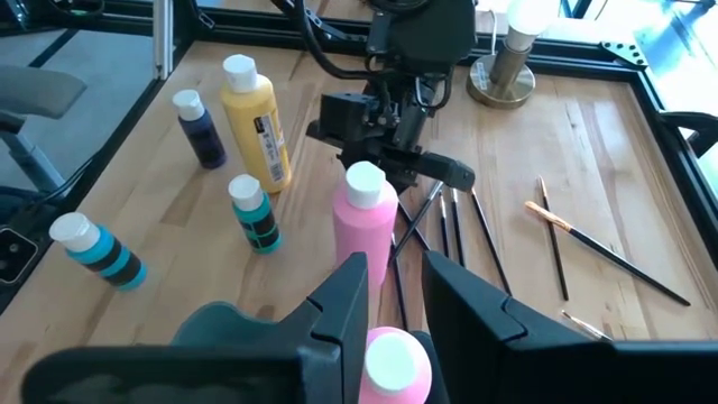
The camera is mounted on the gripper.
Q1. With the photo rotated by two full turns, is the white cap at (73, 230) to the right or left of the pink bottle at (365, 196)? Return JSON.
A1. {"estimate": "left"}

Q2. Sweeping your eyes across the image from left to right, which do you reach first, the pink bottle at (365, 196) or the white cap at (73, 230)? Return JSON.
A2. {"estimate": "the white cap"}

